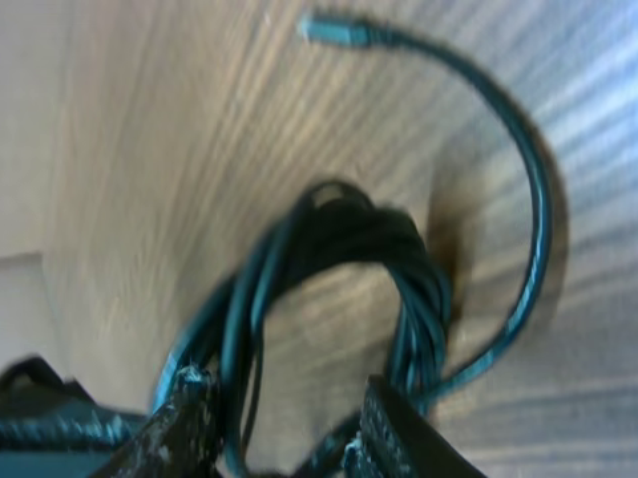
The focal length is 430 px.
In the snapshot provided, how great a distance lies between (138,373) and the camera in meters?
0.448

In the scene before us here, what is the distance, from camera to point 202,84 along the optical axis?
0.246m

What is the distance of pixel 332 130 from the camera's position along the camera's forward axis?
0.578 feet

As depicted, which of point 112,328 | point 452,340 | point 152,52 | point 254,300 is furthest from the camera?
point 112,328

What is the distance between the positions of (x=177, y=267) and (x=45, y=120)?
13.71 inches

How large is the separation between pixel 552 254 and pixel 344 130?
8.7 centimetres

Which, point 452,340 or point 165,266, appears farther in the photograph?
point 165,266

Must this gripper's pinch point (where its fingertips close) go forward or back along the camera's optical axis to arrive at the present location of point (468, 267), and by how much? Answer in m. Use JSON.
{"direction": "forward", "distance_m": 0.047}

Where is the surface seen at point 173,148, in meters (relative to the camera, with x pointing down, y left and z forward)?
(-0.062, 0.100, 0.290)

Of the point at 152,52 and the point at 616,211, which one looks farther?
the point at 152,52

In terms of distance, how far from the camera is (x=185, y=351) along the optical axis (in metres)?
0.105

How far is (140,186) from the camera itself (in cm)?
35.1

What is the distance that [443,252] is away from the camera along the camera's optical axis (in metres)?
0.148

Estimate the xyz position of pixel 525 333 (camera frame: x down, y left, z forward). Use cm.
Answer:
(2.8, -6.2, 13.2)

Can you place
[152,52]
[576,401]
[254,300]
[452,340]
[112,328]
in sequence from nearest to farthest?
1. [254,300]
2. [576,401]
3. [452,340]
4. [152,52]
5. [112,328]

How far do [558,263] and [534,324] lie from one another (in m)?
0.020

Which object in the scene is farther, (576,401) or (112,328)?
(112,328)

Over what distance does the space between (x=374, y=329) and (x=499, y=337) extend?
2.10 inches

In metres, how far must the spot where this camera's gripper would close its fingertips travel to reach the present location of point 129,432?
0.069

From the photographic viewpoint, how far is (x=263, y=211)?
0.729 ft

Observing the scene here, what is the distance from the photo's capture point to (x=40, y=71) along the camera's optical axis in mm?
453

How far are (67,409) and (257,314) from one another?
3.46 inches

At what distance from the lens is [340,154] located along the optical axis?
6.90 inches

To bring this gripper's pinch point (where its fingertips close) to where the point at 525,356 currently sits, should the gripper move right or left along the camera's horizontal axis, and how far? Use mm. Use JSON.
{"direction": "right", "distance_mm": 67}

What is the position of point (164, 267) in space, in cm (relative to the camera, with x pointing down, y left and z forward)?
(2.3, 12.5, 34.1)

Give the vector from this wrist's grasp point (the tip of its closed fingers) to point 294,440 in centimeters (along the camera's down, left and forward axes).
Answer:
(7.7, 0.9, 14.4)
